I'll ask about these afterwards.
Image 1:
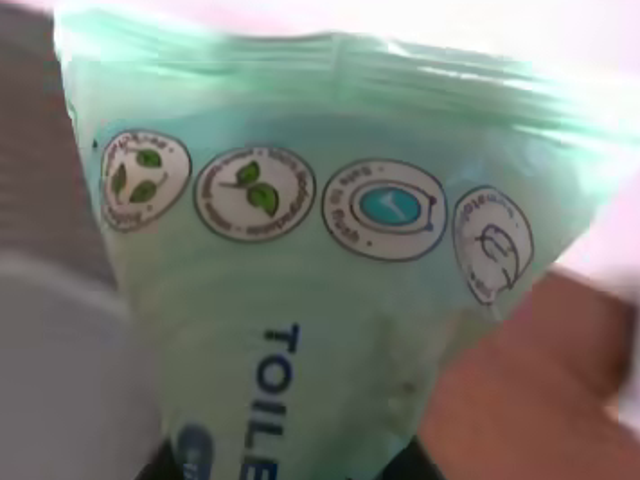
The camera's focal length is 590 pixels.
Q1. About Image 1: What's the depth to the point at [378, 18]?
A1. 0.486 metres

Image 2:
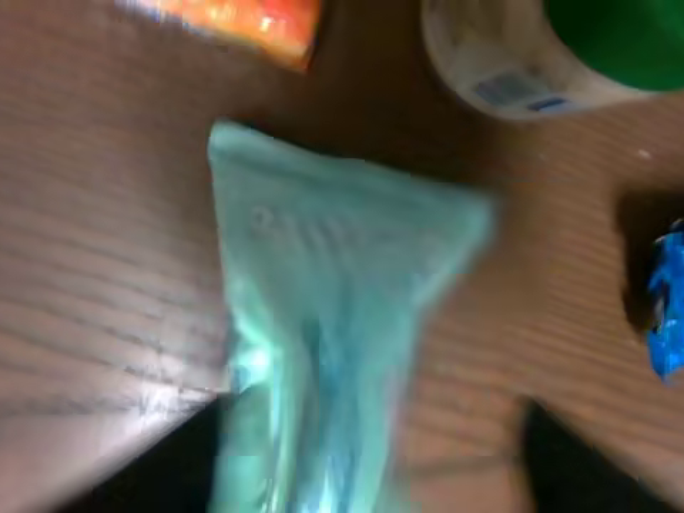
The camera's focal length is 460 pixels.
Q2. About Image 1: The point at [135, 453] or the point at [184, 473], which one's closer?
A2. the point at [184, 473]

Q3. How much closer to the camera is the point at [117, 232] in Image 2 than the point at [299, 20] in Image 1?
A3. 0.372 metres

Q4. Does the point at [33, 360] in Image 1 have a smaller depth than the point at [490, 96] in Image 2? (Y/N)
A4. N

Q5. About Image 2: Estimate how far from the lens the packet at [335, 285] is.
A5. 0.157 metres

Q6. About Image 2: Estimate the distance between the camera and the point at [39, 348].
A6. 0.144 metres

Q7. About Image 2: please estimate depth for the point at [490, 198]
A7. 0.163 metres

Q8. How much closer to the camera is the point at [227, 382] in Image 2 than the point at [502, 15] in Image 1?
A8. 0.291 metres

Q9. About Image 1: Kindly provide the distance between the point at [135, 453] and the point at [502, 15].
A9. 0.433 metres

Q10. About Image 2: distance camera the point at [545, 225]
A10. 0.169 metres

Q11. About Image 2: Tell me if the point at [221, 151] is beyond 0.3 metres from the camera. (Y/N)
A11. N

